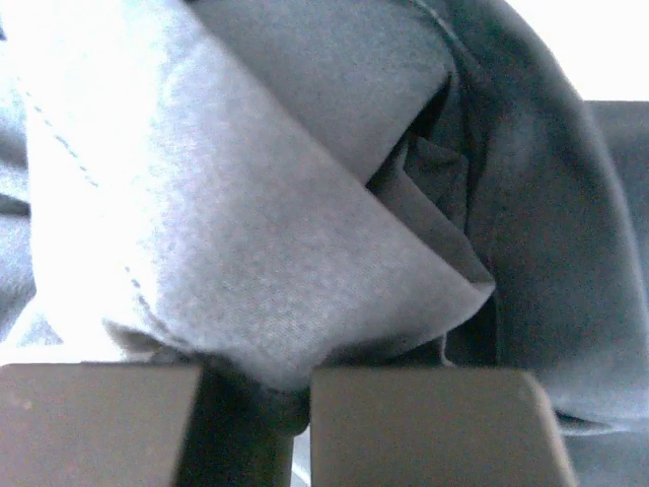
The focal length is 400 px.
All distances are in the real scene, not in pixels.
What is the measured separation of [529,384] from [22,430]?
40 mm

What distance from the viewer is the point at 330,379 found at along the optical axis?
0.03 m

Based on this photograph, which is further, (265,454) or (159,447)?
(265,454)

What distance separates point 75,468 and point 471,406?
1.17 inches

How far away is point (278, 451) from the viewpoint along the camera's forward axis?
64mm

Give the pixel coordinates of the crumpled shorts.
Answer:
[255,233]

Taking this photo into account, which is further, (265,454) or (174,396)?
(265,454)

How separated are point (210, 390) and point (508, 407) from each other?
0.085ft

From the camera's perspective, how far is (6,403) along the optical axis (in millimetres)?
31

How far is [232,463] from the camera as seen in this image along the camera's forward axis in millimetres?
47

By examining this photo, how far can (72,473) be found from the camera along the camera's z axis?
2.8 cm

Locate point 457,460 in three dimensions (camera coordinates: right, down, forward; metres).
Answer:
(0.010, 0.015, 0.029)

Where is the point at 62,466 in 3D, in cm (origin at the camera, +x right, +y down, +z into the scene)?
(-1.9, 1.5, 2.8)

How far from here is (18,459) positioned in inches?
1.13

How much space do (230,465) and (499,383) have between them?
1.26 inches

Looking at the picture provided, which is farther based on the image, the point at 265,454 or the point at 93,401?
the point at 265,454

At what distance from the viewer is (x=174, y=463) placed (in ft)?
0.10

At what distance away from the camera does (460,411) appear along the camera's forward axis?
30 mm
